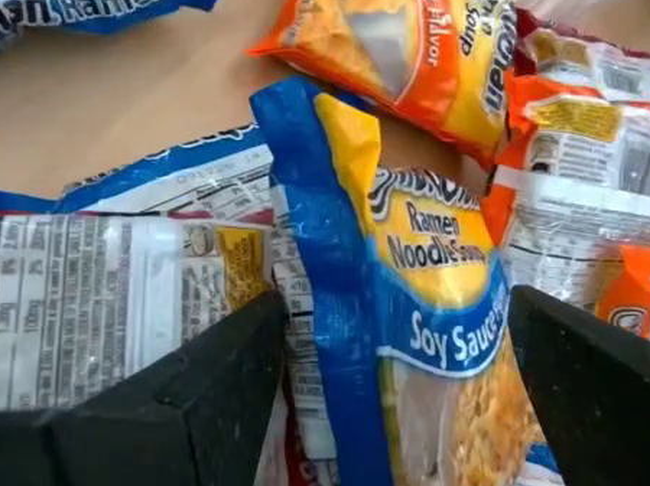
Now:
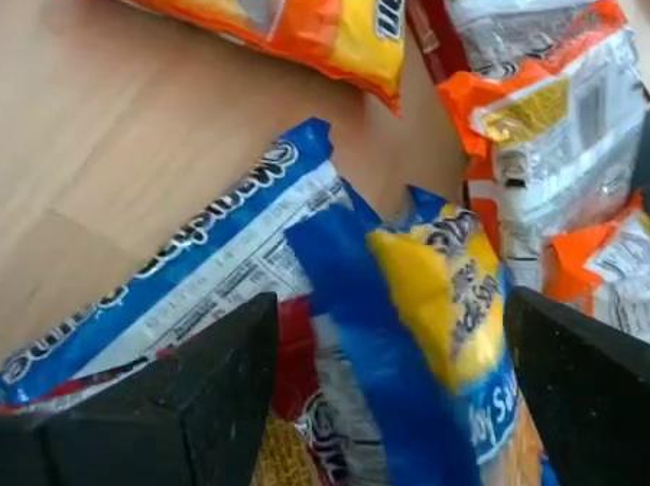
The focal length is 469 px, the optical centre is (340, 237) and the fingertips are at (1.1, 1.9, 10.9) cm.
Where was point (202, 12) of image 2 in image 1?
[350, 78]
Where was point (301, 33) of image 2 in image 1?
[423, 102]
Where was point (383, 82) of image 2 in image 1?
[483, 148]
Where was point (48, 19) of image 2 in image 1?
[233, 75]
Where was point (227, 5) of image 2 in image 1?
[370, 75]
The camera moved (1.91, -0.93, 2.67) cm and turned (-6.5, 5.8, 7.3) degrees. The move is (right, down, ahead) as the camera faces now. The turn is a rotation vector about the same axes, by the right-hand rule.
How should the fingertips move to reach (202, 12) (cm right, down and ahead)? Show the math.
In image 1: (350, 78)
Lens distortion: small
Corrected for the turn = (350, 78) rotated by (6.5, -5.8, -7.3) degrees = (277, 18)
Disparity in x = 277 - 202 = 75 px
Pixels from centre = 277 - 340 = -63 px
Depth = (focal length · move right - pixels from centre · move ahead) / disparity = (469 · 1.91 - (-63) · 2.67) / 75 = (895.79 - (-168.21)) / 75 = 1064 / 75 = 14.2 cm
Right of the camera = (x - centre x) · depth / focal length = (202 - 340) · 14.2 / 469 = -4.2 cm
Down from the camera = (y - centre y) · depth / focal length = (12 - 237) · 14.2 / 469 = -6.8 cm
Offset = (right, down, depth) - fingertips = (-4.2, -6.8, 14.2) - (1.1, 1.9, 10.9) = (-5.3, -8.7, 3.3) cm
Between the fingers? no
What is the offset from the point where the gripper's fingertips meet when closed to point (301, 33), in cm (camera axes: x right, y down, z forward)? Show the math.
In image 1: (423, 102)
Lens distortion: small
Corrected for the turn = (423, 102) rotated by (6.5, -5.8, -7.3) degrees = (355, 37)
Disparity in x = 355 - 301 = 54 px
Pixels from centre = 355 - 340 = 15 px
Depth = (focal length · move right - pixels from centre · move ahead) / disparity = (469 · 1.91 - 15 · 2.67) / 54 = (895.79 - 40.05) / 54 = 855.74 / 54 = 15.8 cm
Right of the camera = (x - centre x) · depth / focal length = (301 - 340) · 15.8 / 469 = -1.3 cm
Down from the camera = (y - centre y) · depth / focal length = (33 - 237) · 15.8 / 469 = -6.9 cm
Offset = (right, down, depth) - fingertips = (-1.3, -6.9, 15.8) - (1.1, 1.9, 10.9) = (-2.4, -8.8, 4.9) cm
Between the fingers? no
